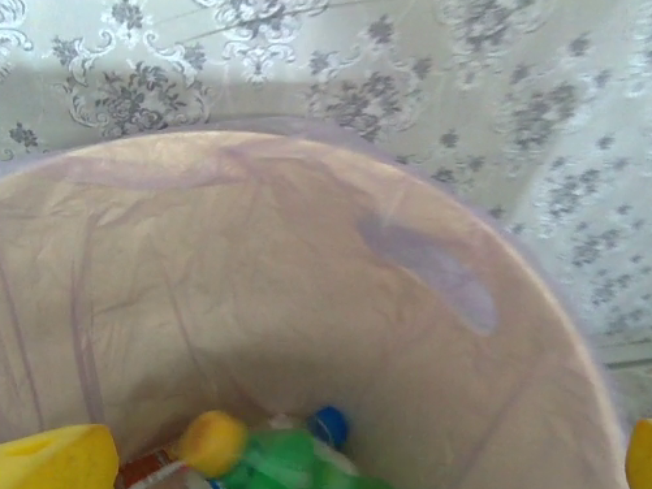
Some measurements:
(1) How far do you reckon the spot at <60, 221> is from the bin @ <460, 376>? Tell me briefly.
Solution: Best guess: 7.9 inches.
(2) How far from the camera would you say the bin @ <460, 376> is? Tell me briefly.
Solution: The depth is 9.9 inches.
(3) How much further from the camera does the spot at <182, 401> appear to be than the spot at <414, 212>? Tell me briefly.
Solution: Close to 5.4 inches.
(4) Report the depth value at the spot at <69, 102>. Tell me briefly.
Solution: 10.1 inches from the camera.
